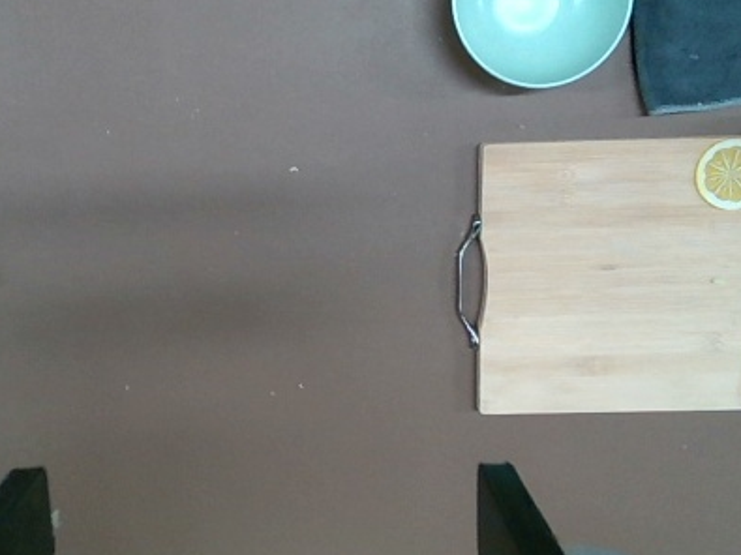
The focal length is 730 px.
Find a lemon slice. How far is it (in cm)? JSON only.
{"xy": [732, 171], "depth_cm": 59.1}
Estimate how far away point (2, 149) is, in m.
0.614
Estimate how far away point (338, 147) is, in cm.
60.8
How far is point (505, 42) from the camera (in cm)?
57.6
